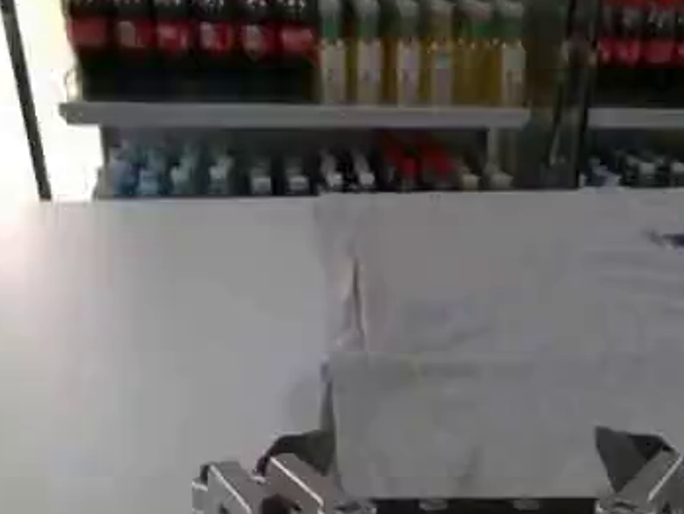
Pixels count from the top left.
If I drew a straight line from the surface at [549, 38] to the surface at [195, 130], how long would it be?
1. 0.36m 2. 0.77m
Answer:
2. 0.77m
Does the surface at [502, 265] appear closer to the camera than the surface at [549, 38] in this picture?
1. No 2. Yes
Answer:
2. Yes
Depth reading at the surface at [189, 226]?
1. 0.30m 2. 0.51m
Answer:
2. 0.51m
